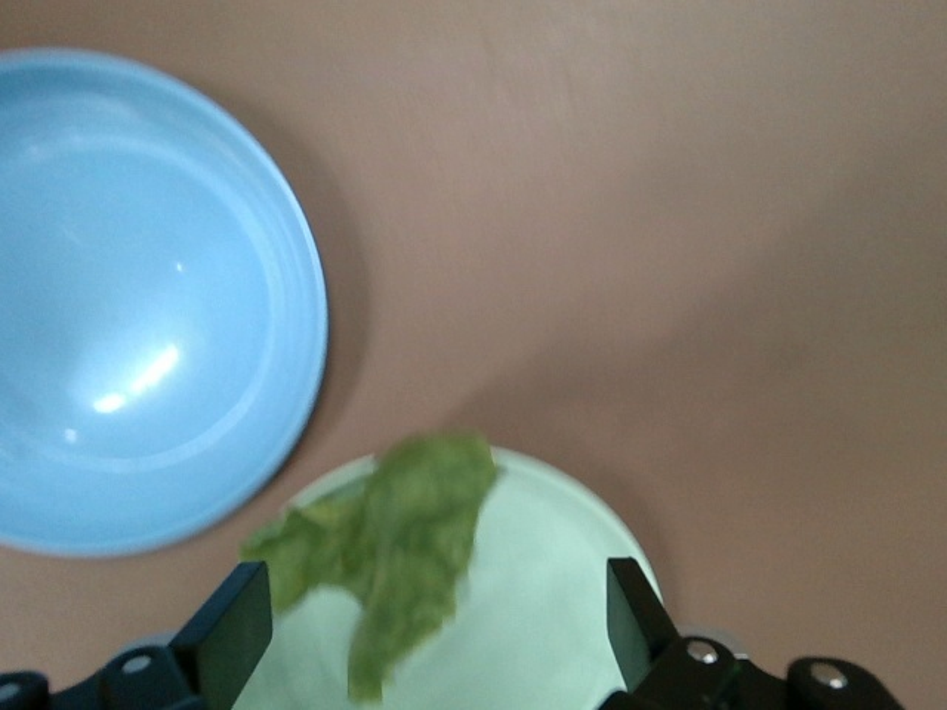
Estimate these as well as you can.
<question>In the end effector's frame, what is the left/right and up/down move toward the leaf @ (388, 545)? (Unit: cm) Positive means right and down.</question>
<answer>-2.6, 2.9</answer>
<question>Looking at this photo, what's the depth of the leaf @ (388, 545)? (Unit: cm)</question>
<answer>24.2</answer>
